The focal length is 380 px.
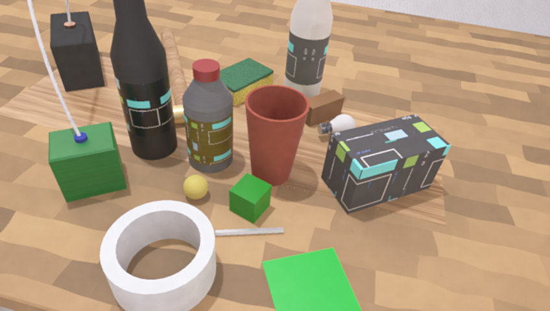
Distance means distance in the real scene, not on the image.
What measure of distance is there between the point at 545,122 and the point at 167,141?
60.8 centimetres

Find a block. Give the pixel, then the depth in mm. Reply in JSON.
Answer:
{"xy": [324, 107], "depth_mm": 567}

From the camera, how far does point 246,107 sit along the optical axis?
412mm

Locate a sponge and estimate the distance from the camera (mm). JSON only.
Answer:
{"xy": [245, 78], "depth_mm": 604}

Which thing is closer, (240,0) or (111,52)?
(111,52)

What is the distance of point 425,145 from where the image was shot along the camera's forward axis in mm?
441

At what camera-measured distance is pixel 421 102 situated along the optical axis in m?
0.65

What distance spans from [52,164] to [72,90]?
9.71 inches

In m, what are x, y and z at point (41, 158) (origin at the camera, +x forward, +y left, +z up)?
(0.485, 0.298, -0.004)

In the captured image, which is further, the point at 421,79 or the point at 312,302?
the point at 421,79

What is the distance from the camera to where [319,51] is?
0.55 meters

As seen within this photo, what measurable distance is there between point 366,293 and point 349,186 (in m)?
0.12

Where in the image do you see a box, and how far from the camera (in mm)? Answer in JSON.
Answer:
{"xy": [382, 161], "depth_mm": 414}

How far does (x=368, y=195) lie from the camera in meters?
0.44

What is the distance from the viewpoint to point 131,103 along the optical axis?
0.44m

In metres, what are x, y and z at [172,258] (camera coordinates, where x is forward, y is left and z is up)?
(0.392, 0.106, -0.107)

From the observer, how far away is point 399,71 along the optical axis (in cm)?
72.6

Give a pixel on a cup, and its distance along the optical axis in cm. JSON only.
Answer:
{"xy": [274, 135], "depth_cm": 41.1}

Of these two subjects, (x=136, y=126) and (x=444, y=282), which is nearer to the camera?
(x=444, y=282)

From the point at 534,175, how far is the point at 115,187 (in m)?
0.56

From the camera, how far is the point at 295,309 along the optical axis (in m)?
0.36
